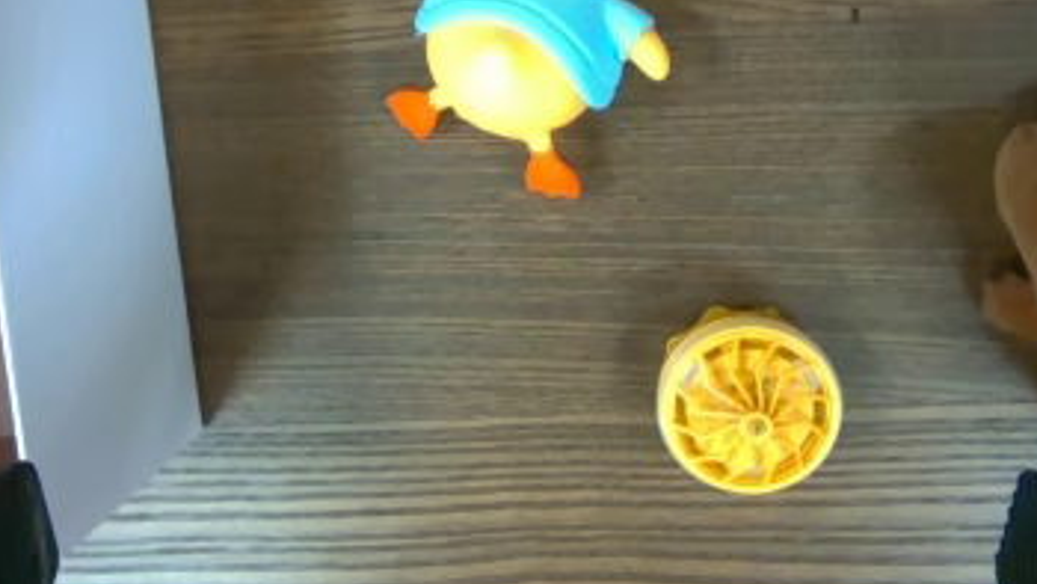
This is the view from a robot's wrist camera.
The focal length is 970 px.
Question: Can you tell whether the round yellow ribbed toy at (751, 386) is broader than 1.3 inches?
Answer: Yes

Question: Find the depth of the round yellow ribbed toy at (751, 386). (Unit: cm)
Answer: 26.8 centimeters

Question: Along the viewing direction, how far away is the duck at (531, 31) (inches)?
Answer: 9.4 inches

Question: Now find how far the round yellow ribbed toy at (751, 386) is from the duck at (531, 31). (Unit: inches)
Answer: 4.6 inches

